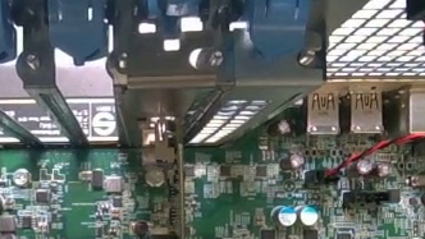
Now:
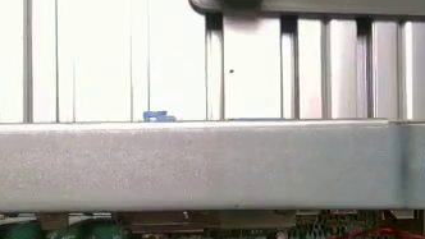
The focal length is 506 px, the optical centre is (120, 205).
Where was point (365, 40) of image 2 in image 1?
out of view
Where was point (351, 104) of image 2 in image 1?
hidden
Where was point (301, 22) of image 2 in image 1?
out of view
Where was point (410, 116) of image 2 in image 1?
out of view
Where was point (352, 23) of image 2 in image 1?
out of view
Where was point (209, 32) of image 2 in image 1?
out of view
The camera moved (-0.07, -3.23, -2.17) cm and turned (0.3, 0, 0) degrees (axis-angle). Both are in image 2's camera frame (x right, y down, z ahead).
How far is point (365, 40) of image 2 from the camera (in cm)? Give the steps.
In image 1: out of view, so can't triangulate
Estimated depth ≈ 26.5 cm
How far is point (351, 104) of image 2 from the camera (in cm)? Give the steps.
In image 1: hidden, so can't triangulate
Estimated depth ≈ 26.3 cm
